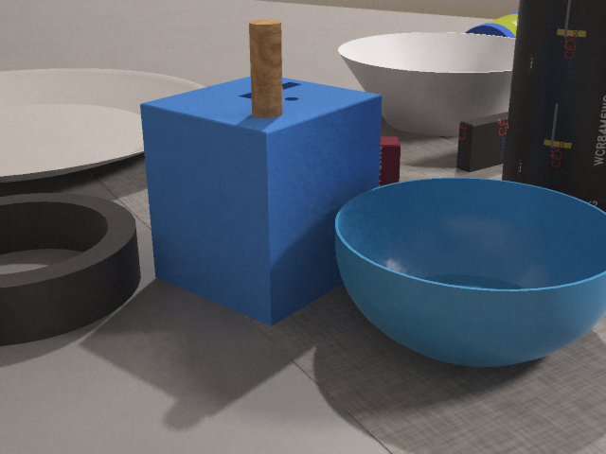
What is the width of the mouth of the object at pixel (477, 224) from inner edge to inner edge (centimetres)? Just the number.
10.3

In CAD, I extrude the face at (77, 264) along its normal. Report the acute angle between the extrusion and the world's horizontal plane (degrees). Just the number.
90

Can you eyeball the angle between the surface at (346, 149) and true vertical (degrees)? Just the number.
0

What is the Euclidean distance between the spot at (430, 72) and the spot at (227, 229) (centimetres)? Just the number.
23.5

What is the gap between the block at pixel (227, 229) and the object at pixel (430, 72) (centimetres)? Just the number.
15.4

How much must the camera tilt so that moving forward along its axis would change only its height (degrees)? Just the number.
67

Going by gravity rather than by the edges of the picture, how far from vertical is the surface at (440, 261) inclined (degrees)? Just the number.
47

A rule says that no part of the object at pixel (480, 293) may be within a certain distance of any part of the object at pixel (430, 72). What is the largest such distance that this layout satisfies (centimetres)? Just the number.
16.6

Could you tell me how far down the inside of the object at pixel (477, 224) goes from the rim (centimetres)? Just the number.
3.8

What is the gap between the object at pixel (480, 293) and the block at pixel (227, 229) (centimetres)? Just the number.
0.5

